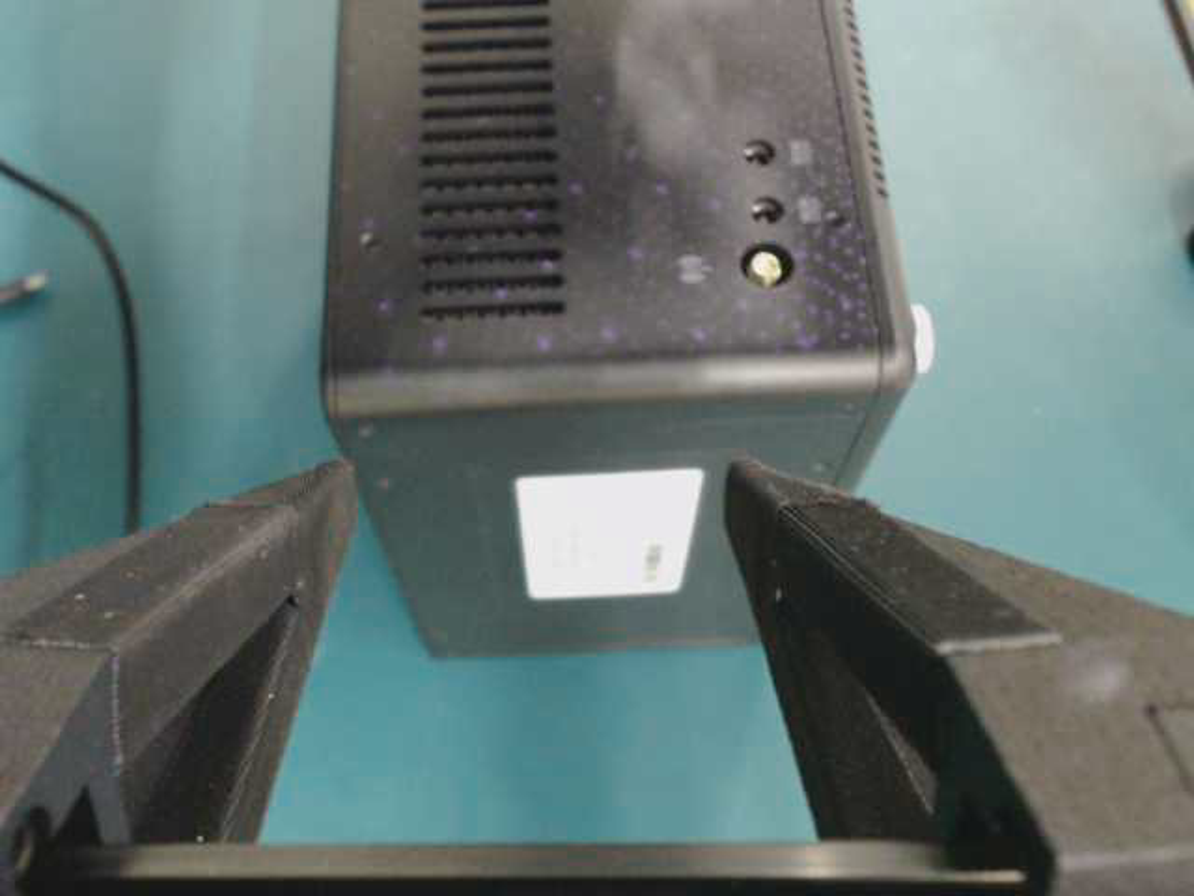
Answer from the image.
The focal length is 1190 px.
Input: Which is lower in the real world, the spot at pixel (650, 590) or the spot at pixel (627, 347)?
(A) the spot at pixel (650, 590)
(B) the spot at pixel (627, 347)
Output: (A) the spot at pixel (650, 590)
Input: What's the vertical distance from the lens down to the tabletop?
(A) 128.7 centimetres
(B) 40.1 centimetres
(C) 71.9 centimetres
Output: (B) 40.1 centimetres
